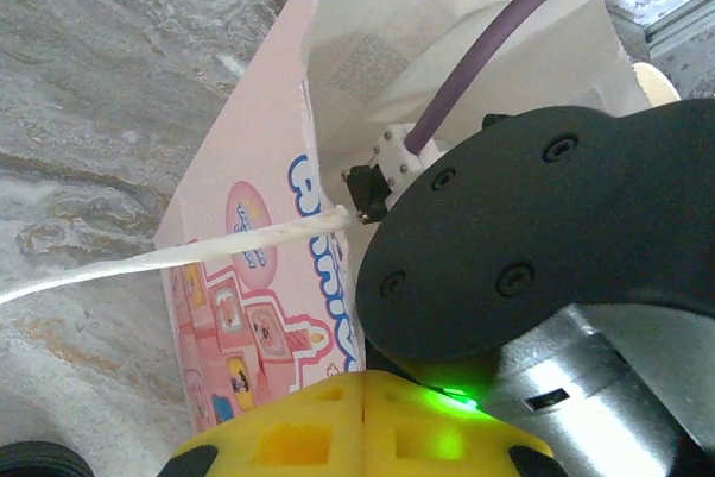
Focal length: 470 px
Input: Give me the fingertip distance to the paper bag at <271, 324>. Use cm.
Output: 7.2 cm
